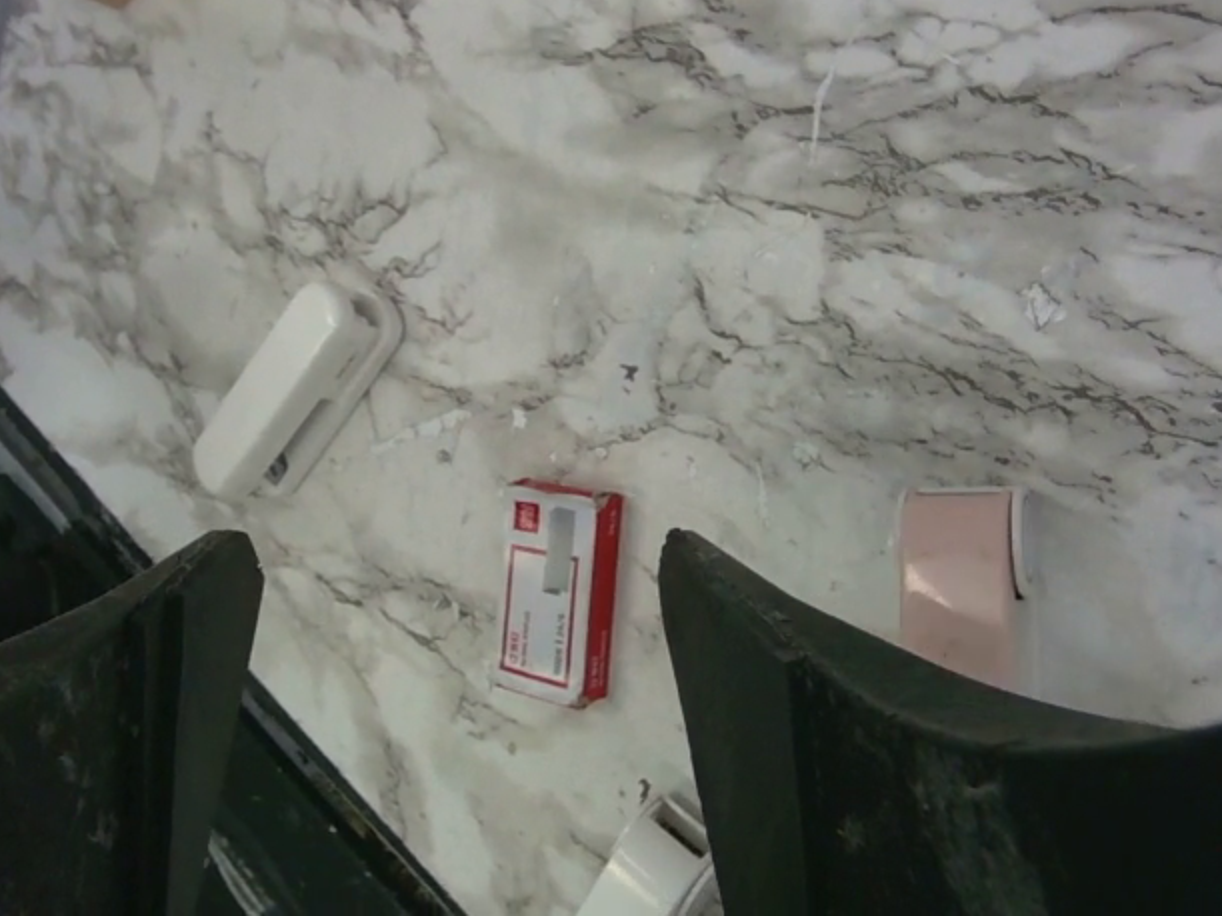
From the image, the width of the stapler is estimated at 47 mm.
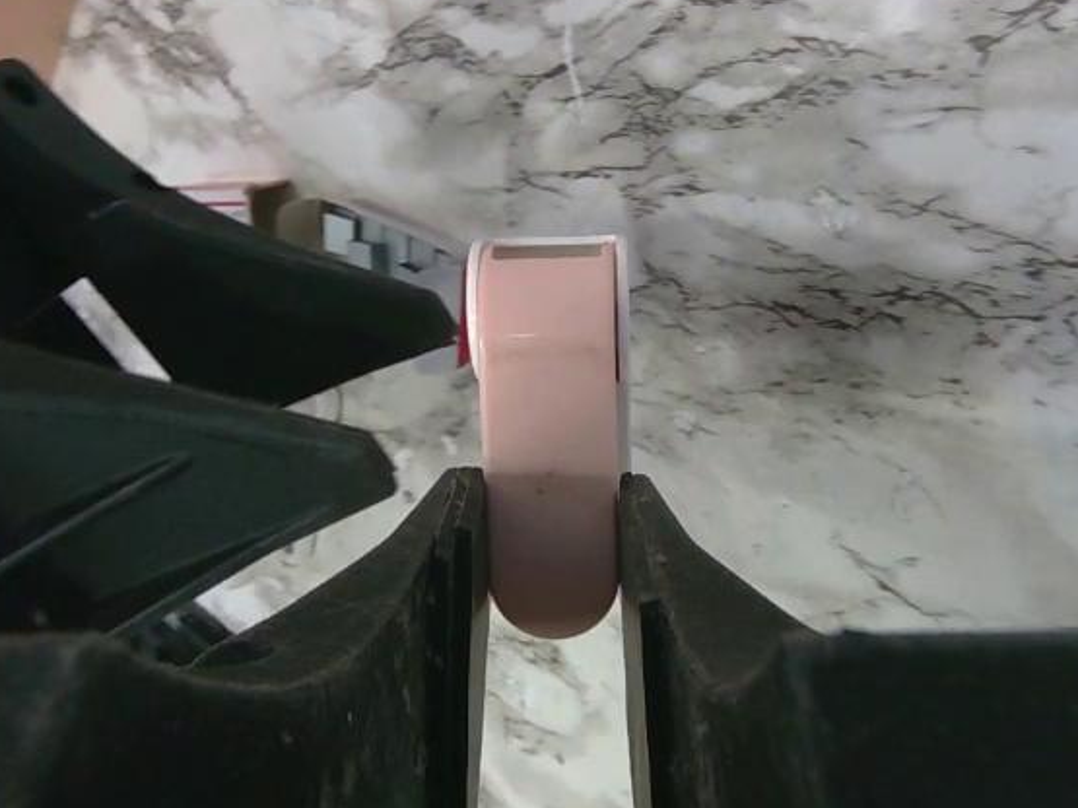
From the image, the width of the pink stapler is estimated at 23 mm.
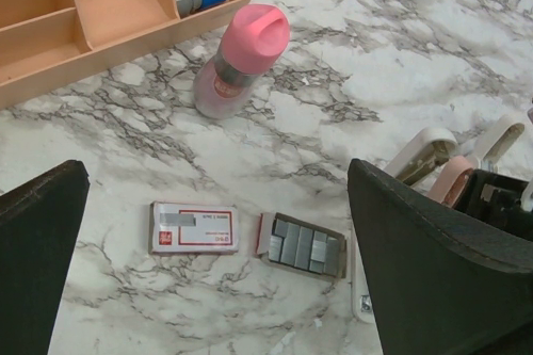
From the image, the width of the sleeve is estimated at 35 mm.
